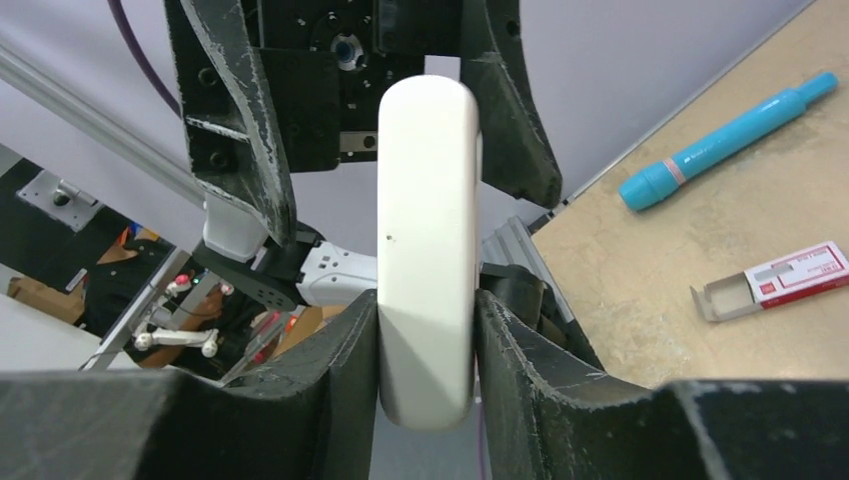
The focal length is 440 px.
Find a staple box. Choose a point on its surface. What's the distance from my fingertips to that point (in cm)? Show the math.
Where the fingertips would meet: at (426, 323), depth ≈ 14.8 cm
Staple box: at (809, 272), depth ≈ 36.0 cm
Forward = object depth − fingertip depth = 36.0 − 14.8 = 21.2 cm
Right of the fingertips ≈ 31.8 cm
Down from the fingertips ≈ -0.4 cm
Total distance = √(forward² + right² + down²) = √(21.2² + 31.8² + (-0.4)²) = 38.2 cm
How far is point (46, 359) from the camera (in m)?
2.49
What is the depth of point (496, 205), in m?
0.74
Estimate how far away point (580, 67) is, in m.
0.62
